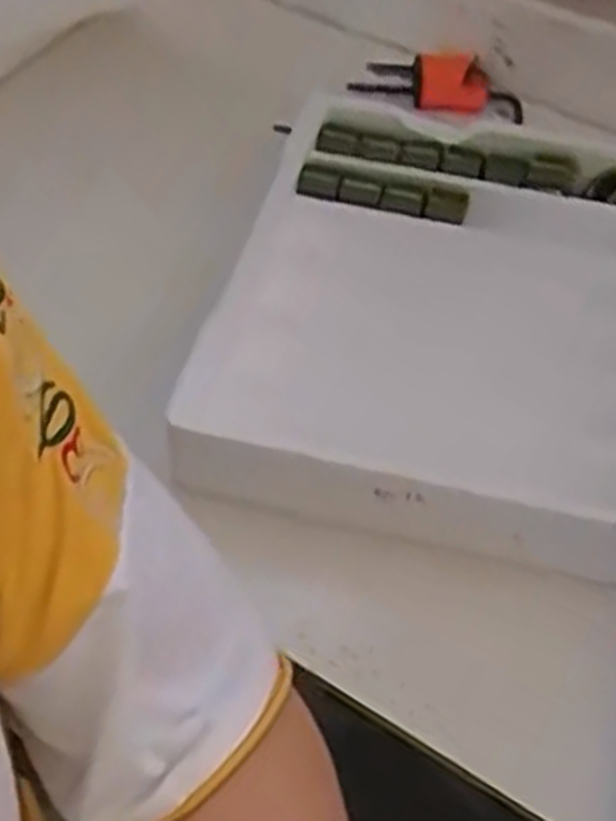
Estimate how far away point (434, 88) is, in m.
0.781
